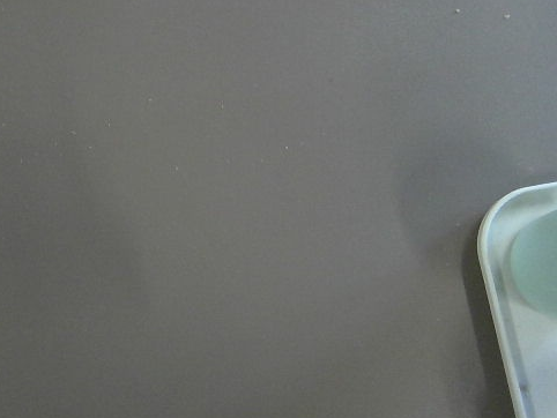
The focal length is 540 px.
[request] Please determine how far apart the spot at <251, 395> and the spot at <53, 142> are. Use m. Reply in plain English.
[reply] approx 0.174 m
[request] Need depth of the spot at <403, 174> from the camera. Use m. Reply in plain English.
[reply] It's roughly 0.314 m from the lens.
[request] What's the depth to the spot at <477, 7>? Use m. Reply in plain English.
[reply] Depth: 0.334 m.
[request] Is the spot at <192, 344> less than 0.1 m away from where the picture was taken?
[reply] no
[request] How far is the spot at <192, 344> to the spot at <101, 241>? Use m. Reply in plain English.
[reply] That's roughly 0.074 m.
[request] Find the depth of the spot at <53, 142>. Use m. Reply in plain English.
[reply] About 0.289 m from the camera.
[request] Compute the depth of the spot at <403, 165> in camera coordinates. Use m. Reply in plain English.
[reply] The spot at <403, 165> sits about 0.315 m away.
